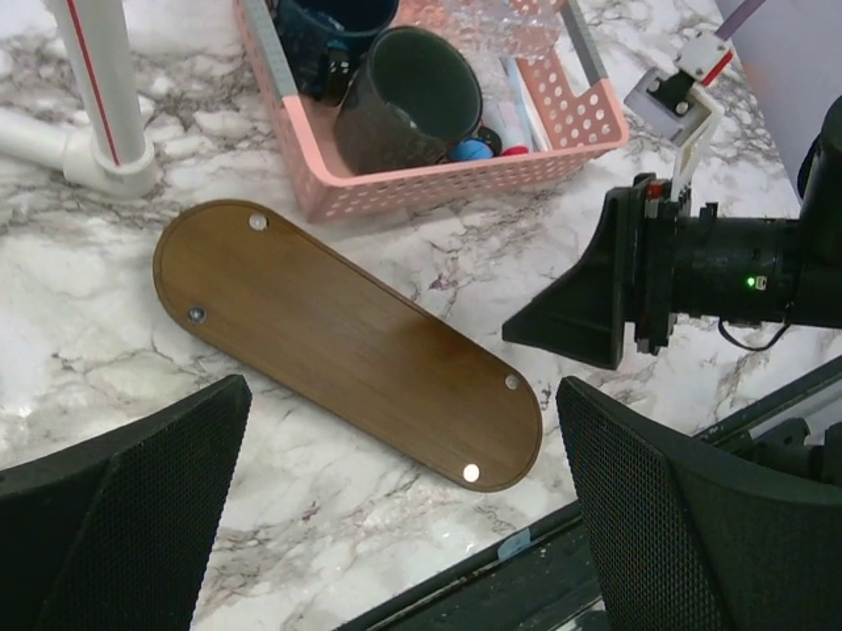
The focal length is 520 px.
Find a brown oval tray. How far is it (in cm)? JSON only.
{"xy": [246, 281], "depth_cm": 34.0}
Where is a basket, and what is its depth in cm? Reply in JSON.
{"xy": [586, 124], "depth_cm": 47.8}
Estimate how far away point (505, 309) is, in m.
0.455
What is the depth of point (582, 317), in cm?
30.4
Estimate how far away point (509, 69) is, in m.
0.501
